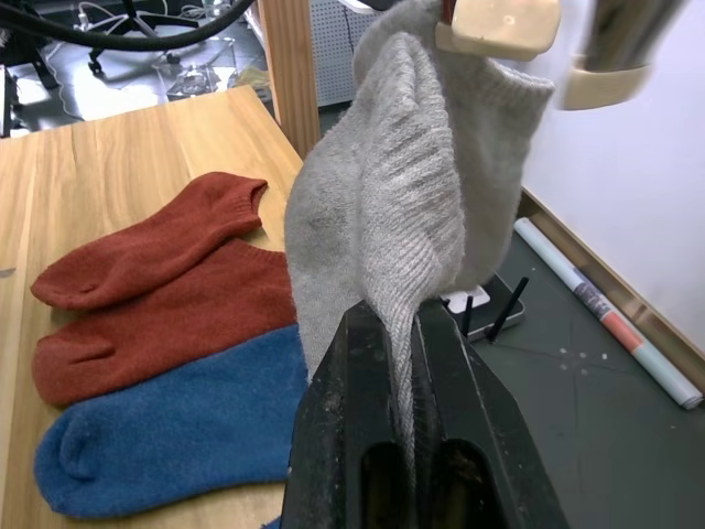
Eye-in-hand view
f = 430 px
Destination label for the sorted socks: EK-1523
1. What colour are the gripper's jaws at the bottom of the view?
The gripper's jaws are black.
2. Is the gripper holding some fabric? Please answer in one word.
Yes
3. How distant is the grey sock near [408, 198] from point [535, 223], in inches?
49.8 inches.
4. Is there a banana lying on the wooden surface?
No, there isn't.
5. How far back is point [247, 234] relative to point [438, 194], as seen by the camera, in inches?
10.4 inches.
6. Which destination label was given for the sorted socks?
EK-1523
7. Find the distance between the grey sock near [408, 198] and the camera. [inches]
3.4 inches.
